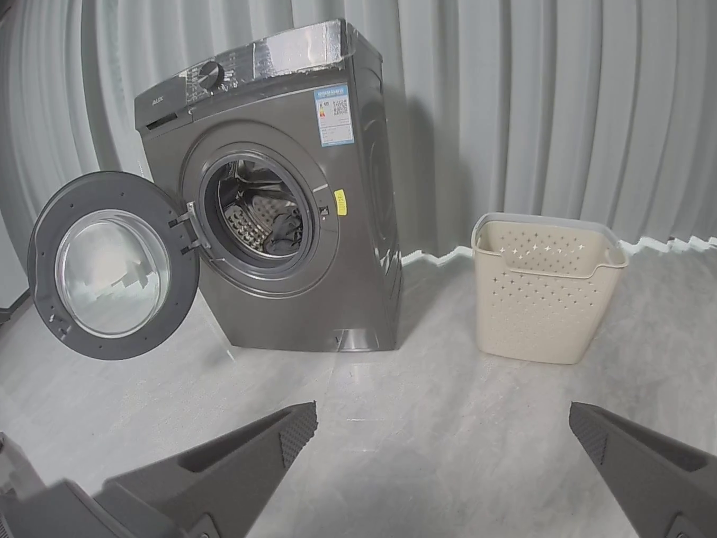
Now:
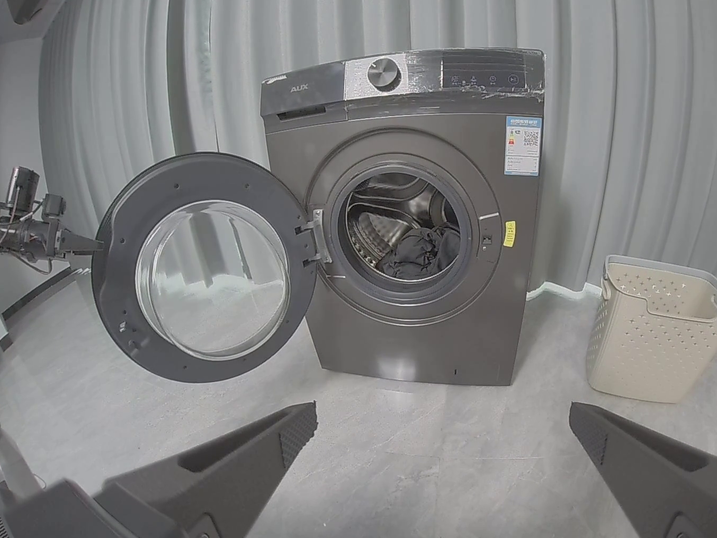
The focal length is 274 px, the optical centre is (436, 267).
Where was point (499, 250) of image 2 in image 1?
[336, 220]
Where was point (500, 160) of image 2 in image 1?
[317, 133]
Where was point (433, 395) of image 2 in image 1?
[324, 363]
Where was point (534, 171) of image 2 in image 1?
[349, 138]
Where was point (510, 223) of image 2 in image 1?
[338, 193]
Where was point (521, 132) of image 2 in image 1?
[329, 103]
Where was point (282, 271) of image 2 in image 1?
[164, 260]
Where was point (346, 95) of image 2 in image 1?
[188, 100]
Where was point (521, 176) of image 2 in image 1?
[338, 145]
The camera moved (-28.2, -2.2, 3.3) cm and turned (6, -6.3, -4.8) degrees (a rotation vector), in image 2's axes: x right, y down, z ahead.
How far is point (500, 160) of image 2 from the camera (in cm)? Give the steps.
Same point in image 1: (317, 133)
Lens distortion: too large to triangulate
Depth: about 49.8 cm
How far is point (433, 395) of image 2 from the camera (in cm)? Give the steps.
Same point in image 1: (324, 363)
Lens distortion: too large to triangulate
Depth: about 76.1 cm
